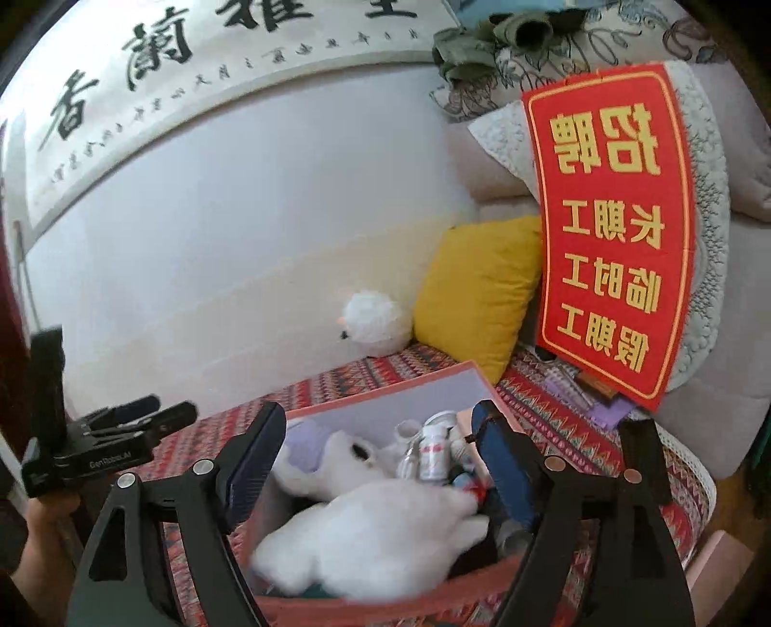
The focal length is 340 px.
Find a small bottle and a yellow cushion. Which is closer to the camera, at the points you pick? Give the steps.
Small bottle: at (433, 451), depth: about 46.3 cm
Yellow cushion: at (474, 289), depth: about 69.7 cm
Compare the depths: 46.3 < 69.7
Closer to the camera: small bottle
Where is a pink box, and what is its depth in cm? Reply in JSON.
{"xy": [385, 393], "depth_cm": 50.1}
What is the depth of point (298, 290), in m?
0.818
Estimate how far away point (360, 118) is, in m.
0.737
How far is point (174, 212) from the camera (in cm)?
66.7
